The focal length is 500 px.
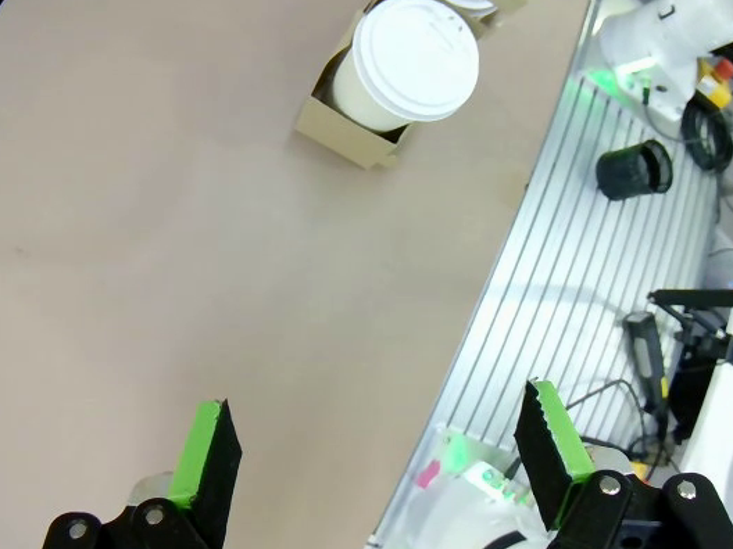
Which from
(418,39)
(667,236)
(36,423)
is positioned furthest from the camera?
(667,236)

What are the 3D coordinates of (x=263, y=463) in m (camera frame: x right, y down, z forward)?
(-0.099, 0.183, 0.456)

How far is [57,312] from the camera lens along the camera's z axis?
1.335 ft

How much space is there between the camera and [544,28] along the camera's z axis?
55.5 cm

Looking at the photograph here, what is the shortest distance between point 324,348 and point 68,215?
0.28 meters

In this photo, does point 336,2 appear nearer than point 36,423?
No

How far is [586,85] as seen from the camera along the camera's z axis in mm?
747

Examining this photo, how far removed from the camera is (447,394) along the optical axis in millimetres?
658

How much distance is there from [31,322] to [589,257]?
744mm

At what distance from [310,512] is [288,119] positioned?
0.39 meters

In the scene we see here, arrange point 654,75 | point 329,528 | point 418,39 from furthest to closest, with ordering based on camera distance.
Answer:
point 654,75, point 329,528, point 418,39

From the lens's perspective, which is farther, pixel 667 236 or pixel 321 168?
pixel 667 236

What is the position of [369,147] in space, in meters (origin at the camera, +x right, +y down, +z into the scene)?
(0.003, -0.110, 0.429)

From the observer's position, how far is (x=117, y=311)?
423 millimetres

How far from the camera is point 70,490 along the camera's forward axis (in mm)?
403

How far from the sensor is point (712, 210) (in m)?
0.83

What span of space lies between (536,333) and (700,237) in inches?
17.01

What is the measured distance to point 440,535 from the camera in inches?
22.60

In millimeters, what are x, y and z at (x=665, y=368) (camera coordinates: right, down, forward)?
(534, 165, 779)

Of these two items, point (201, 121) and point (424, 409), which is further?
point (424, 409)

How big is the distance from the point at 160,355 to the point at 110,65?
0.29 metres

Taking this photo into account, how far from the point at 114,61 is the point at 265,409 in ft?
1.22

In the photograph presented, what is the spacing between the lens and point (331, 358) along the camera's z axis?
476mm
